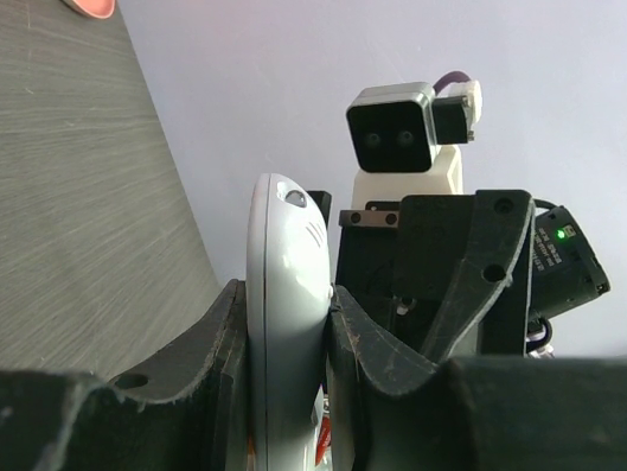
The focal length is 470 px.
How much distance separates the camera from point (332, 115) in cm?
67.3

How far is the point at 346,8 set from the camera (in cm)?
63.7

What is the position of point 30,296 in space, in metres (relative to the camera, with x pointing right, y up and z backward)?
(-0.190, -0.041, -0.304)

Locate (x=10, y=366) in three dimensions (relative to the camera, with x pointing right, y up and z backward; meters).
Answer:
(-0.183, -0.079, -0.272)

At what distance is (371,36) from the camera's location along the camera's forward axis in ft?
2.118

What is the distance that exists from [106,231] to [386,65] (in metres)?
0.443

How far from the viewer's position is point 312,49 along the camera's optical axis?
25.58 inches

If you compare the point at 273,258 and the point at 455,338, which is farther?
the point at 455,338

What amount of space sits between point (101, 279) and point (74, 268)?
1.40 inches

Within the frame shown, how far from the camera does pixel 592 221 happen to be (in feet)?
2.342

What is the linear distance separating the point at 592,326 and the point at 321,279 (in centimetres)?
81.1

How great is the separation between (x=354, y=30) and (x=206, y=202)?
1.066 feet

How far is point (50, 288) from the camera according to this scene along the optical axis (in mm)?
326

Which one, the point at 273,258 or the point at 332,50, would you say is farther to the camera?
the point at 332,50

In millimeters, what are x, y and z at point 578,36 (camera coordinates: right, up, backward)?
(362, 271, -639)

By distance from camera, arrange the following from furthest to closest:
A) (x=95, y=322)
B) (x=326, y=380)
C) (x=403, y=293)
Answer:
(x=95, y=322) > (x=403, y=293) > (x=326, y=380)

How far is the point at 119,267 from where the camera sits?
428mm

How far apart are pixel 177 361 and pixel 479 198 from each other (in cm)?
15.6

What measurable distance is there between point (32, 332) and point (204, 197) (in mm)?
420

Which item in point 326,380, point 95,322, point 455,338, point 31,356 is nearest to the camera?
point 326,380

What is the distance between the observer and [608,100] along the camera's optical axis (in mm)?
662

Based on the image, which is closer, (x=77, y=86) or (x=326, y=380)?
(x=326, y=380)

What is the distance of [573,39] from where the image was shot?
64.1 cm
